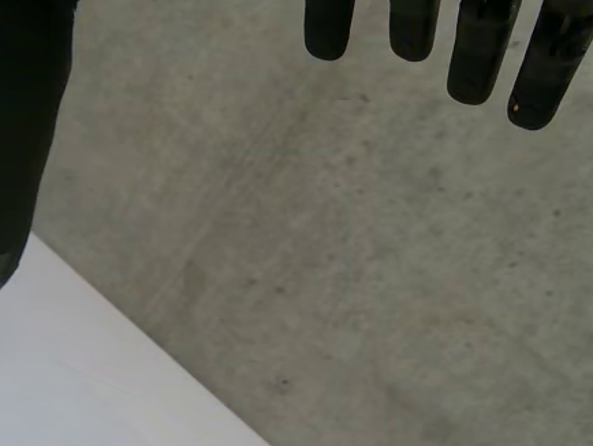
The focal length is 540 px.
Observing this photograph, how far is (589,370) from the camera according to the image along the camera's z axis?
593mm

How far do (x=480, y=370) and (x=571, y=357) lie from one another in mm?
102

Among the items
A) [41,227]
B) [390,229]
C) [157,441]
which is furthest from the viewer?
[41,227]

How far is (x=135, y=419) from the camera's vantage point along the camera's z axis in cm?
55.5

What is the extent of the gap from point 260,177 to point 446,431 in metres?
0.391

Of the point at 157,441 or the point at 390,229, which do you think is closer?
the point at 157,441

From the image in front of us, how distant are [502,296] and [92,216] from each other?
55.9cm

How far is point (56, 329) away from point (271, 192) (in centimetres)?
30.3

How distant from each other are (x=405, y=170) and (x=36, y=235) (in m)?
0.537

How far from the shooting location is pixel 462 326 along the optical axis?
63.2 centimetres

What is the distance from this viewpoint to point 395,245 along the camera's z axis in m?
0.657

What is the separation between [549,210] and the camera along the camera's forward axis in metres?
0.611

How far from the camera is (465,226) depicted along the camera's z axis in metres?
0.636

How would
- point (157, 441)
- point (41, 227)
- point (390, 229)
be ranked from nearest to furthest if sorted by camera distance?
point (157, 441) → point (390, 229) → point (41, 227)

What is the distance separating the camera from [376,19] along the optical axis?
67.2cm

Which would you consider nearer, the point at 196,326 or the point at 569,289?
the point at 569,289

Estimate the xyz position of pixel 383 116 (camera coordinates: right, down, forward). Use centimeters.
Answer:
(10.7, -12.9, 66.6)

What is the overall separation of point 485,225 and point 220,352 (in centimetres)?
37.4

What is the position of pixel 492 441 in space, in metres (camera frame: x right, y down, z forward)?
(0.232, 0.257, 0.617)

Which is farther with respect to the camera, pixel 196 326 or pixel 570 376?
pixel 196 326

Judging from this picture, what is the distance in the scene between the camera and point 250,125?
2.336 ft

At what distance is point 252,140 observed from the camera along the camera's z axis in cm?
71.1

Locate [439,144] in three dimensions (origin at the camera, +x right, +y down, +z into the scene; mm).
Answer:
(171, -94, 647)
